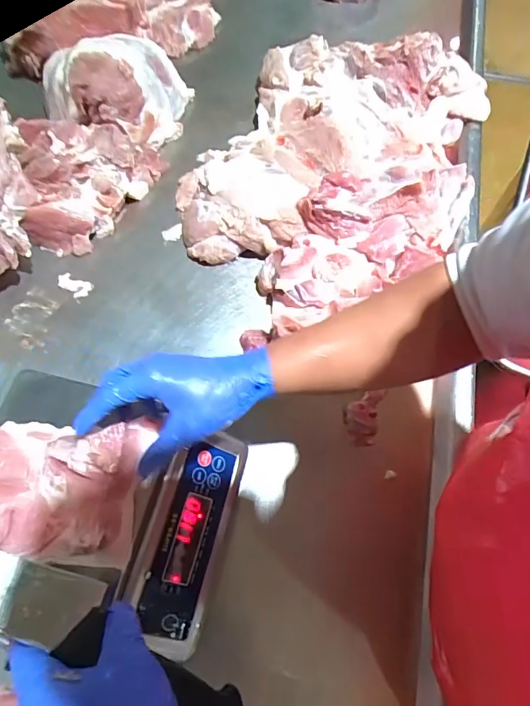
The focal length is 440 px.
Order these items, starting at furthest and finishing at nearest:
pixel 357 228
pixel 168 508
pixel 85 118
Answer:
pixel 85 118, pixel 357 228, pixel 168 508

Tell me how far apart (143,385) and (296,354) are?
0.134m

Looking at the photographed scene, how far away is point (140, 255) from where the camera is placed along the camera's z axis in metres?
0.673

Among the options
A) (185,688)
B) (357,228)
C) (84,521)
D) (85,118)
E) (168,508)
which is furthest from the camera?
(85,118)

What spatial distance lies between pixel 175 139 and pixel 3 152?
0.938 ft

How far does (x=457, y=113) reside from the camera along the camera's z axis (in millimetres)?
766

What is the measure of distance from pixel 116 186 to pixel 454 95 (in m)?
0.589

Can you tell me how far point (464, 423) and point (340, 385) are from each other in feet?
0.708

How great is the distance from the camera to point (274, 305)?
2.032ft

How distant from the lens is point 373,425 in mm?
555

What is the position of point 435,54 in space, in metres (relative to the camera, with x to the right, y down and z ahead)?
(0.290, -0.510, 0.757)

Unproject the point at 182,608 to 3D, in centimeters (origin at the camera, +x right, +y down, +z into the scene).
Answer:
(-8.1, 25.1, 43.5)

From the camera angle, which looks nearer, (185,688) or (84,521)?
(185,688)

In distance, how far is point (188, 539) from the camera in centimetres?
45.7

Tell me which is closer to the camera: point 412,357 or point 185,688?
point 185,688

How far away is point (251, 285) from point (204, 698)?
0.488m

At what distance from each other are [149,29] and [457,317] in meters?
0.874

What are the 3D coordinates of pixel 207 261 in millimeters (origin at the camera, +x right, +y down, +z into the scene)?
(-86, -136, 660)

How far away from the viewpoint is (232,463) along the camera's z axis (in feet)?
1.645

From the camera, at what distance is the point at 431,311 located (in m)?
0.363

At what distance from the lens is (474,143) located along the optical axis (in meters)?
0.738

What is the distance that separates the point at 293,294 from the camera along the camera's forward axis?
607mm

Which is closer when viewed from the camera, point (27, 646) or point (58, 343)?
point (27, 646)
